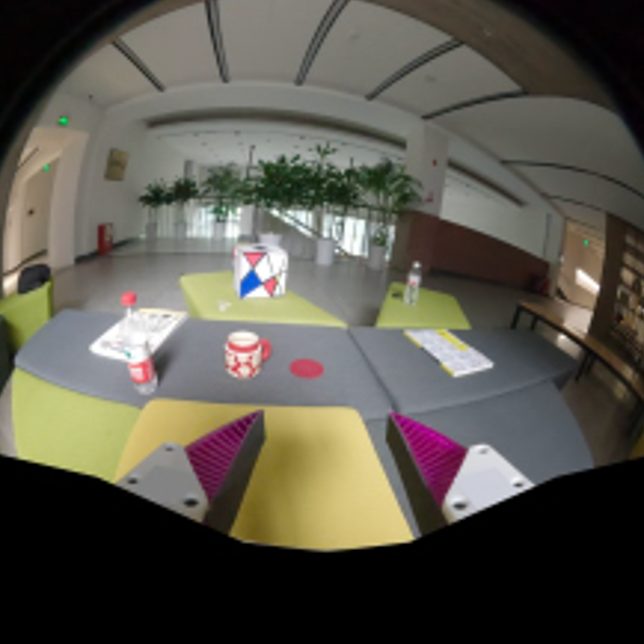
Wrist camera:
distance from the red coaster at column 310, row 366 to the small bottle at column 414, row 283? Answer in feet. 2.9 ft
What's the distance from my viewpoint to point column 482, row 289? Answer in feet. 15.2 ft
What's the depth of the white tray at column 111, row 342 in this frame? Answer in feet. 1.9 ft
What is the direct line distance between point column 375, row 485 and the white tray at column 111, row 342? Answer in feet. 2.6 ft
Give the depth of the red coaster at column 310, row 366 relative to the camera. Answer in feet. 2.3 ft
